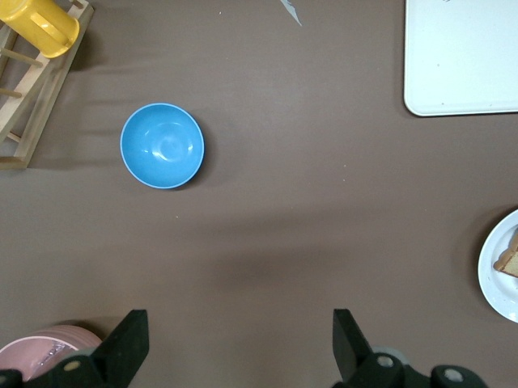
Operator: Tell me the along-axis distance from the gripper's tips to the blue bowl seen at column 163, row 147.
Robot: Roughly 380 mm
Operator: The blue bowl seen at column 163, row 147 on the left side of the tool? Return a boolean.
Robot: True
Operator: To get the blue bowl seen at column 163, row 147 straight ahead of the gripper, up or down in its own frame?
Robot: Up
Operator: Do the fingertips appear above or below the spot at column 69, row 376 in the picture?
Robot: Above
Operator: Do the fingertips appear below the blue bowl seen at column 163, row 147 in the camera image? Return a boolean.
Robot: True
